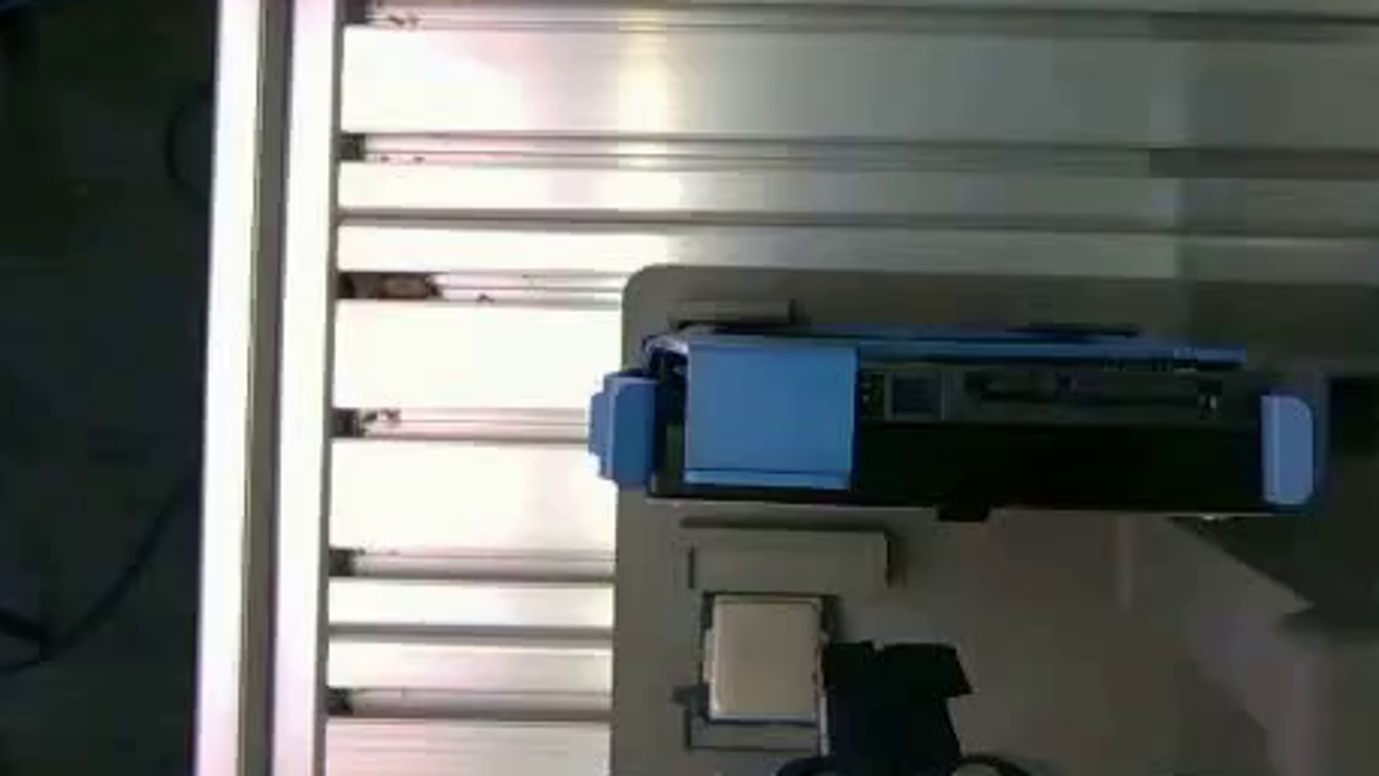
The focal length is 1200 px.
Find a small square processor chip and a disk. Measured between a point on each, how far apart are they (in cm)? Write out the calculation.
Small square processor chip: pixel (761, 653), depth ≈ 32.4 cm
Disk: pixel (945, 418), depth ≈ 19.0 cm
Gap in the image plane ≈ 9.1 cm
Depth gap = 32.4 - 19.0 = 13.4 cm
Straight-line distance = sqrt(gap in the image plane^2 + depth gap^2) = sqrt(9.1^2 + 13.4^2) = 16.2 cm
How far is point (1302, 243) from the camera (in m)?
0.348
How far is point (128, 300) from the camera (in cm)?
117.1
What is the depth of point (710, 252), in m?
0.346
